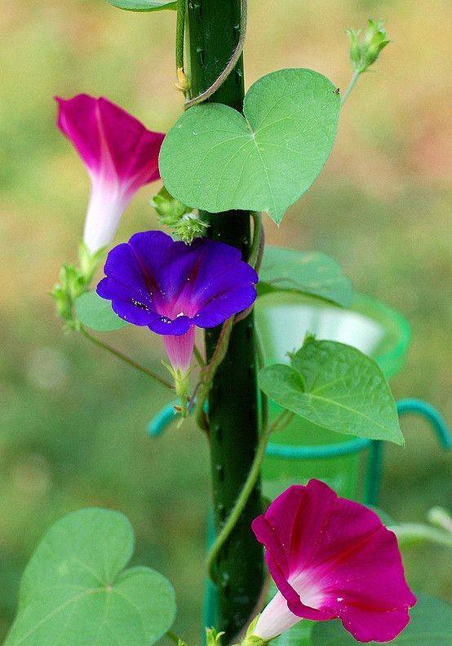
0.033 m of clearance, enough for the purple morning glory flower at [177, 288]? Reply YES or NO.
NO
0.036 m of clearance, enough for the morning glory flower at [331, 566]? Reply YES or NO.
NO
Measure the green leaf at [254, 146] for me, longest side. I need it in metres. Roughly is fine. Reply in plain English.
Estimated 0.07 m.
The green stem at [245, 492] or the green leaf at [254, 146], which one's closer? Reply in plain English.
Pretty sure it's the green leaf.
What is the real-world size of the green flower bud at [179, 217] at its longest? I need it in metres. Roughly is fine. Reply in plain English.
around 0.02 m
